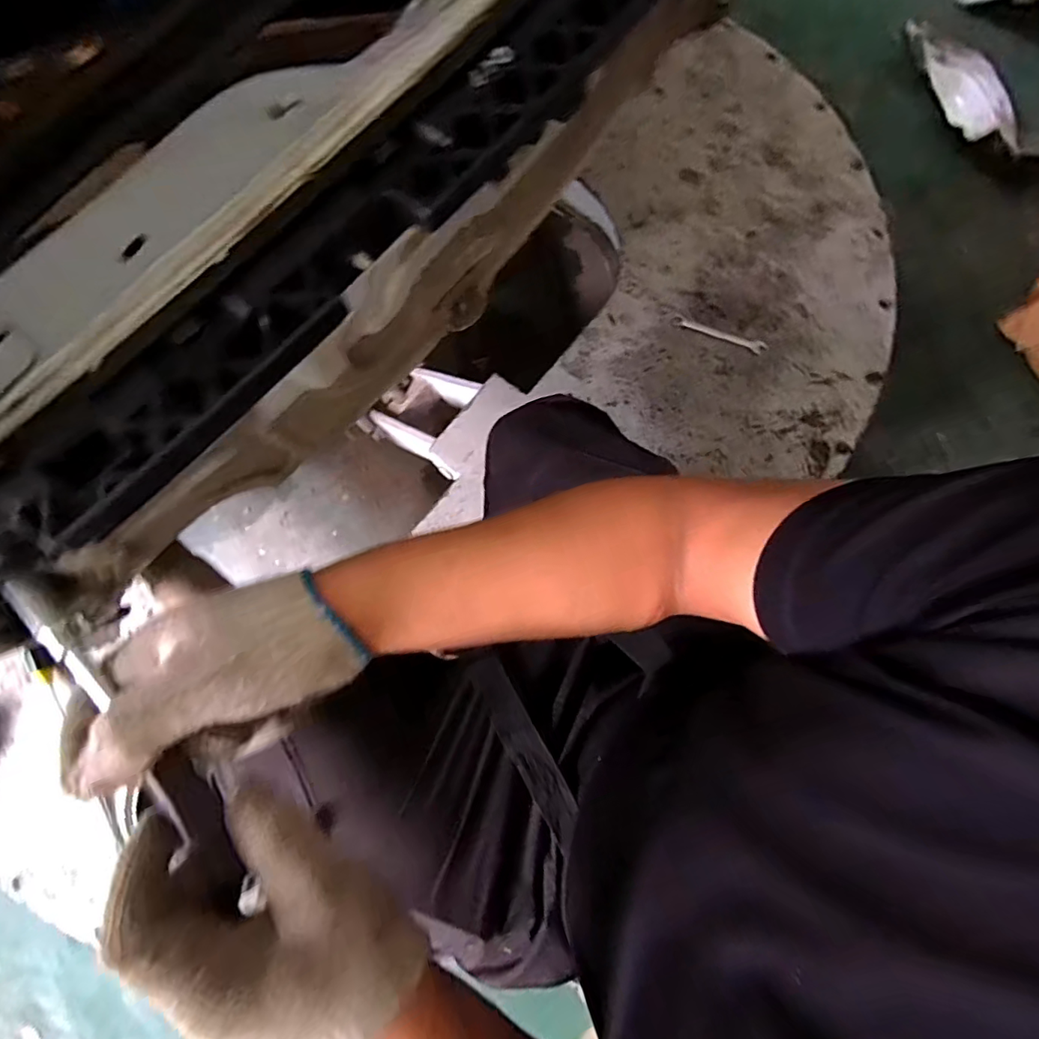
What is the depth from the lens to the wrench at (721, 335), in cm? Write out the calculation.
Edge pixels: (677, 319), (765, 350)
Actual size across the line of sight ≈ 16.3 cm
Size in pixels = √((765 − 677)² + (350 − 319)²) = 93 px
Focal length ≈ 530 px
Depth = focal length × actual size / size in pixels = 530 × 16.3 / 93 = 92.9 cm
